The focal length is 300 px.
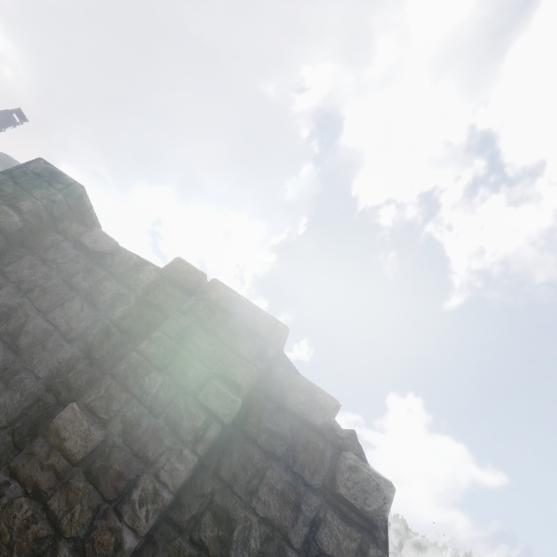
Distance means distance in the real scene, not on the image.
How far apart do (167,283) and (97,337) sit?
1133mm

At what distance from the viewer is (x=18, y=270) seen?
434cm

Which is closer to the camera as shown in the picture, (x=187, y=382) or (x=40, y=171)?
(x=187, y=382)

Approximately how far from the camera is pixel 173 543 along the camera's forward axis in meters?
2.75

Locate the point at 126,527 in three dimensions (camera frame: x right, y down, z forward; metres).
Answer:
(-1.23, 2.01, 2.48)

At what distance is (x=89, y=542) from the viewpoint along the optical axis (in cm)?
240

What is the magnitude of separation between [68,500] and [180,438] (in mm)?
933

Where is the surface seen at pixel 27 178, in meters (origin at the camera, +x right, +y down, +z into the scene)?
(-4.20, -1.67, 5.01)

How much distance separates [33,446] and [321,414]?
2.82 meters

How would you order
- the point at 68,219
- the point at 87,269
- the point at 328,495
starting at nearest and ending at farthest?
the point at 328,495 → the point at 87,269 → the point at 68,219

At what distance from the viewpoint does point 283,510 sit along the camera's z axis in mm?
2989

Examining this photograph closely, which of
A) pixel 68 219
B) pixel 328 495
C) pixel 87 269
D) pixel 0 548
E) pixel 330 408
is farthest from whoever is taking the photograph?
pixel 68 219

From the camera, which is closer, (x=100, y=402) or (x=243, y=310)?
(x=100, y=402)

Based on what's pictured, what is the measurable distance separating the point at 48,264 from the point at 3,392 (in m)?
1.87

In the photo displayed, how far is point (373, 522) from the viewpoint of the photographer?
300cm

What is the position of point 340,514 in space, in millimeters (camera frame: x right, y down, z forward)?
(611, 2352, 3027)

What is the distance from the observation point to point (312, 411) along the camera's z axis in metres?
3.56

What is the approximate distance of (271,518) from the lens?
2943 mm

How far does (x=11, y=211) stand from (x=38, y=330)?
2.04 metres

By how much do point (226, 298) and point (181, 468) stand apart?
75.2 inches

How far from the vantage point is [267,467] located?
3193 millimetres

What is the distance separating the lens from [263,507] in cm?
299

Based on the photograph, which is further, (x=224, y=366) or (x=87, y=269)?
(x=87, y=269)
